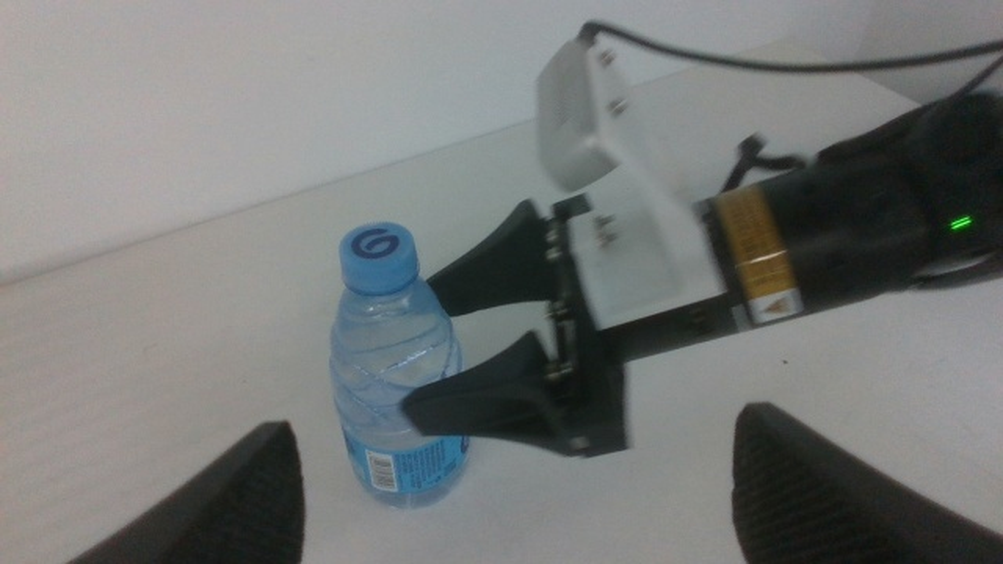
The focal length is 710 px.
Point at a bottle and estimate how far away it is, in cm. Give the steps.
Position in the image: (395, 347)
Edges: (330, 370), (462, 360)
Apparent size = sqrt((462 - 330)**2 + (370 - 360)**2) = 132 px
True size ~ 6.0 cm
Depth = focal length * true size / apparent size = 710 * 6.0 / 132 = 32.3 cm
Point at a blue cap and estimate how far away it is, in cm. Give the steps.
Position in the image: (378, 251)
Edges: (340, 258), (416, 258)
Apparent size = 416 - 340 = 76 px
True size ~ 3.0 cm
Depth = focal length * true size / apparent size = 710 * 3.0 / 76 = 28.0 cm
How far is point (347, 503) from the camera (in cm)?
38.8
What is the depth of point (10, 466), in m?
0.406
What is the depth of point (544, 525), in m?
0.375
